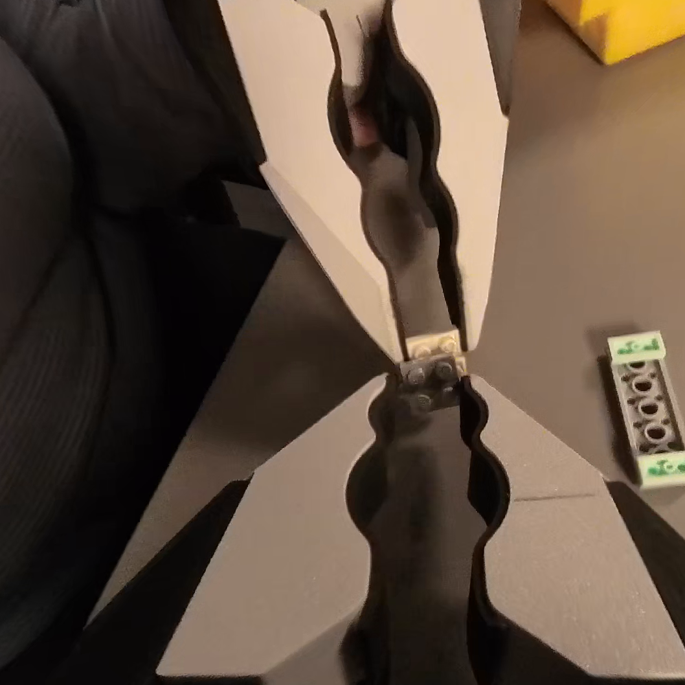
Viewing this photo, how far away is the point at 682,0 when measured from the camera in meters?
0.215

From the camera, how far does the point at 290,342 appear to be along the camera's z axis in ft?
0.670

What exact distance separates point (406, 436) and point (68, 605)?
23.8 centimetres

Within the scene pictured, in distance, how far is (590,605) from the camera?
6.3 cm

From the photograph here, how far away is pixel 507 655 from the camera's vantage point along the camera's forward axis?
0.202 feet

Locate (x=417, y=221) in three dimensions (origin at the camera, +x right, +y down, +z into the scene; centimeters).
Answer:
(3.3, -4.6, 21.9)

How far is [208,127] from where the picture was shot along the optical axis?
30.1 cm

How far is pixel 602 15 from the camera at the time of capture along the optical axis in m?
0.216

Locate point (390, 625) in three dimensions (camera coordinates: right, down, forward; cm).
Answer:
(1.4, 8.0, 13.5)

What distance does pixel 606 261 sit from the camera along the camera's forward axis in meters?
0.180

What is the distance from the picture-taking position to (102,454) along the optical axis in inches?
11.53

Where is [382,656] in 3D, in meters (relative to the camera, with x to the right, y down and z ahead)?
(0.011, 0.086, 0.131)

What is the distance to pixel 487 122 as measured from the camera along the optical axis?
149 mm
